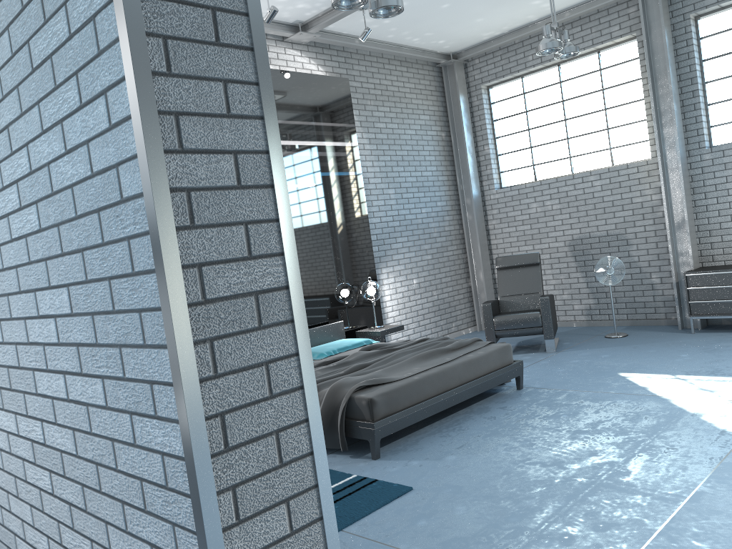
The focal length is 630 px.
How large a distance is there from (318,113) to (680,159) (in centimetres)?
408

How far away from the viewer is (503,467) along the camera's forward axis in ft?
12.6

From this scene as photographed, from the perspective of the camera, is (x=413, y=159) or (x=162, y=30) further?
(x=413, y=159)

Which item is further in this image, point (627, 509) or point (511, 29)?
point (511, 29)

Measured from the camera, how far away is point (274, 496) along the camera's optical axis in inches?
50.5

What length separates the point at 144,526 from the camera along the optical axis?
1366 millimetres

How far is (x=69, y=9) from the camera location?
1.29 meters

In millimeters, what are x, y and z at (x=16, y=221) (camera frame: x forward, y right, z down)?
(1696, -936, -142)

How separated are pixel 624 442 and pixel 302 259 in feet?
13.1

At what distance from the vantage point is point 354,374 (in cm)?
491

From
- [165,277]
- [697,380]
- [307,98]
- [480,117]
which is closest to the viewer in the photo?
[165,277]

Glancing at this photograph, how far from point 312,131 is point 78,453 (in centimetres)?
599

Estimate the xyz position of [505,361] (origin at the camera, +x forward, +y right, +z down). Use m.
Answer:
(5.49, 1.20, 0.75)

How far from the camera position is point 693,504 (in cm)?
303

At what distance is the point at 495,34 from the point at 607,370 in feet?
15.9

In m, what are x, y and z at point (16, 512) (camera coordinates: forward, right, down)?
(2.06, -1.13, 0.77)

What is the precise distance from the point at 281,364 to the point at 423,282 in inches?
290

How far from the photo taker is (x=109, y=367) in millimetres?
1385

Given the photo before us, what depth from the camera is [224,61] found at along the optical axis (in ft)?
4.18

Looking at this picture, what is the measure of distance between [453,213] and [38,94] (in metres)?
8.00

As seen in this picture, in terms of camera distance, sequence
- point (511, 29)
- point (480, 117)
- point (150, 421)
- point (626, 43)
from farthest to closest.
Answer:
point (480, 117), point (511, 29), point (626, 43), point (150, 421)

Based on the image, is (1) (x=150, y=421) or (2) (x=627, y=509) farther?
(2) (x=627, y=509)

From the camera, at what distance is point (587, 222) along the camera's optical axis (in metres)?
8.20
